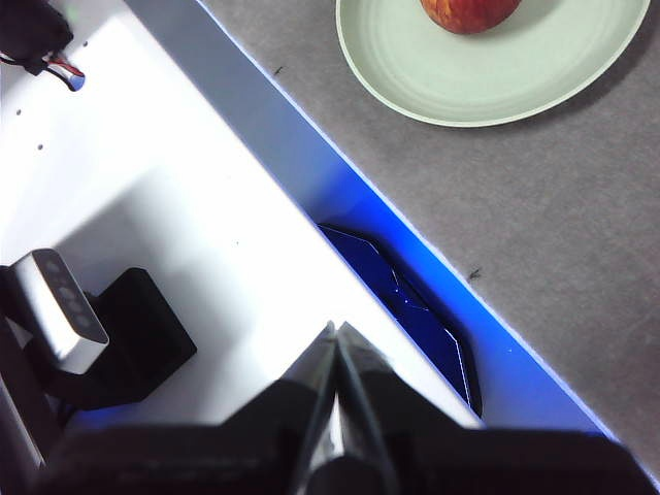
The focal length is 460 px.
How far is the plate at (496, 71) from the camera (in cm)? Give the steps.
True span ~ 16.8 cm
Edges: (348, 63), (612, 63)
Span in the image = 612 - 348 = 264 px
Distance from the camera = focal length * true span / span in the image = 460 * 16.8 / 264 = 29.3 cm
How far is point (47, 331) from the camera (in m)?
0.276
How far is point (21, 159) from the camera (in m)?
0.439
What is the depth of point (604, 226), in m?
0.284
